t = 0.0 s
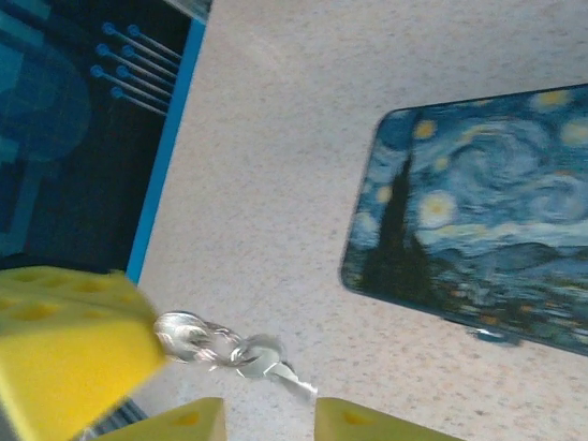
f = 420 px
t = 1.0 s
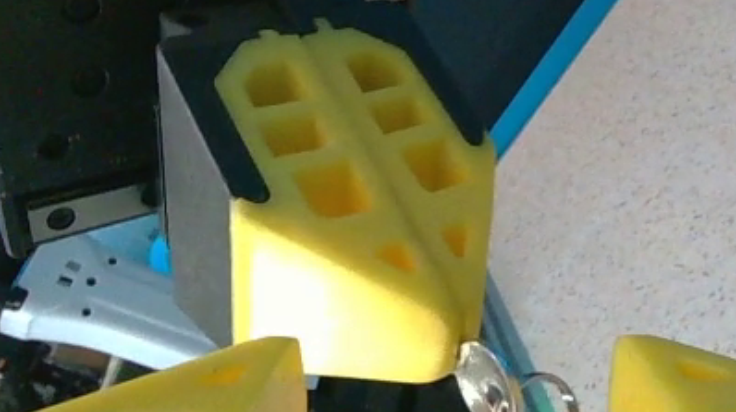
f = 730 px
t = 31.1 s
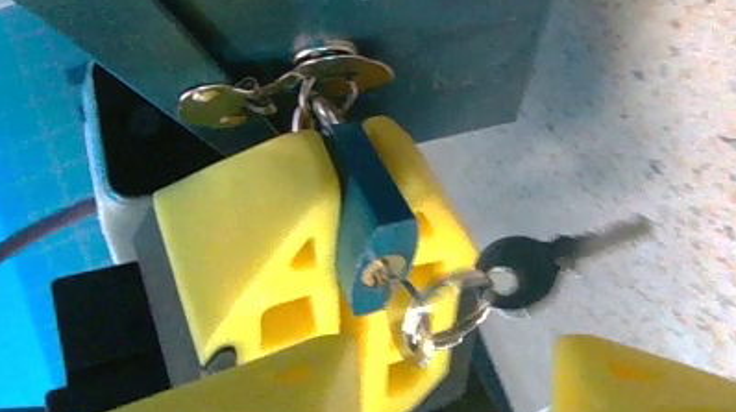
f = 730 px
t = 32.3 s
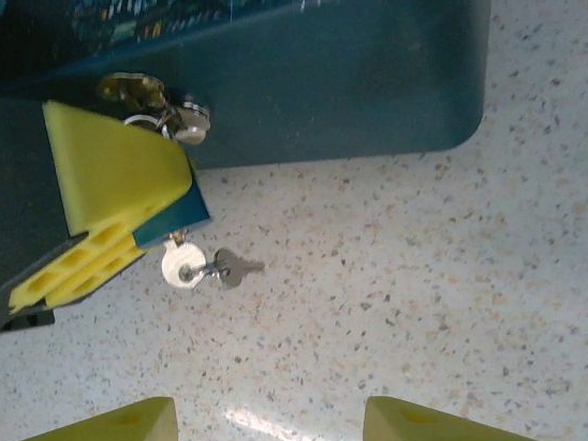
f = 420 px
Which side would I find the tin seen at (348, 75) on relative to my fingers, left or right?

right

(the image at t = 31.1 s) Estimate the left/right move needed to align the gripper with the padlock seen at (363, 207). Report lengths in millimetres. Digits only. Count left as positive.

15

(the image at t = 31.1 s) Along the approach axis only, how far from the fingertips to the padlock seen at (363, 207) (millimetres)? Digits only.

28

